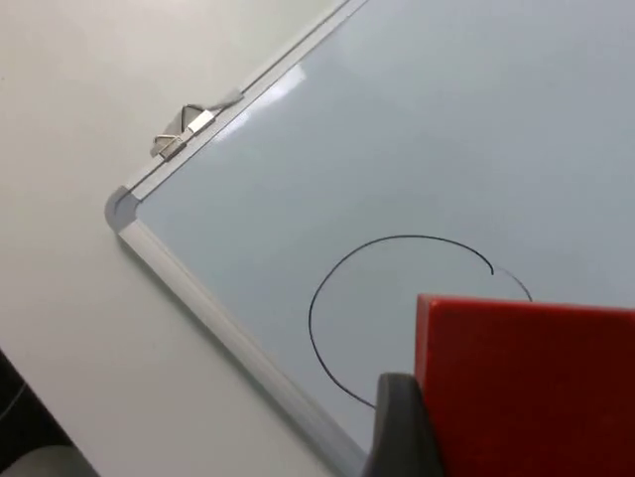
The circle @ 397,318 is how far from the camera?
~36.6 cm

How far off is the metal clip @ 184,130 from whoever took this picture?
~41.7 cm

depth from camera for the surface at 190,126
~41.3 cm

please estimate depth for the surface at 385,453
~8.5 cm

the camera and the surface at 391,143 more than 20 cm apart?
Yes

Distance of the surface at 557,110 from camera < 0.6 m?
Yes

